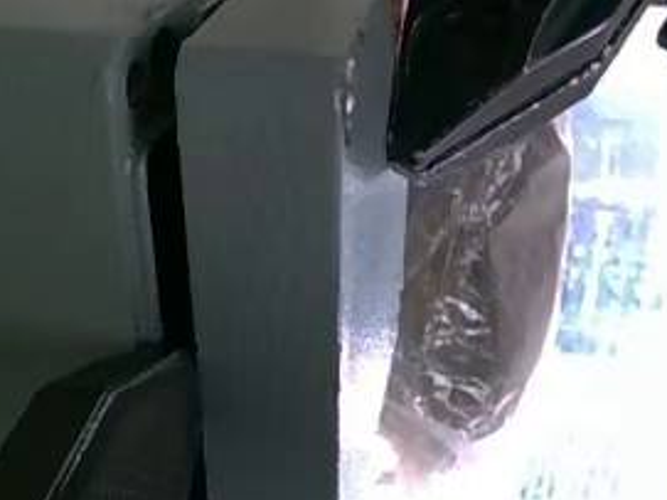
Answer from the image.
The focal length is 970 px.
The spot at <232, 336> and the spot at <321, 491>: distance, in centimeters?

2.2 centimeters

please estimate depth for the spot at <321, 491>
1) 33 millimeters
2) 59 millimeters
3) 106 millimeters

3) 106 millimeters

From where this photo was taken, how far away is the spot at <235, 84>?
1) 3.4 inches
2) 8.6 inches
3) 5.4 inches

1) 3.4 inches

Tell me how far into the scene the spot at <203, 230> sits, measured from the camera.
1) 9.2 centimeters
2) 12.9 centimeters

1) 9.2 centimeters

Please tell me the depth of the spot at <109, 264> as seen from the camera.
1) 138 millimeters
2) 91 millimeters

2) 91 millimeters

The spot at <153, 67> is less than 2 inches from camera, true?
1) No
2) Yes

1) No

